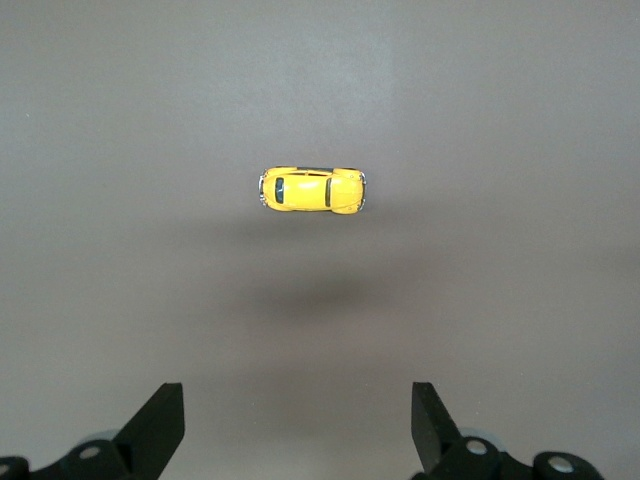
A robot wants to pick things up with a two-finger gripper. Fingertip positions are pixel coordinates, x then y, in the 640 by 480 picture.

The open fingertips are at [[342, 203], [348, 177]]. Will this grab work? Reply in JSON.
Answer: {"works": false, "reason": "too_narrow"}

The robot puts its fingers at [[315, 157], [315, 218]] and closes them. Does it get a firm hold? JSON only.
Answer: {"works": true}

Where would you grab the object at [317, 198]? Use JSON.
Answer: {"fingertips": [[310, 218], [313, 158]]}

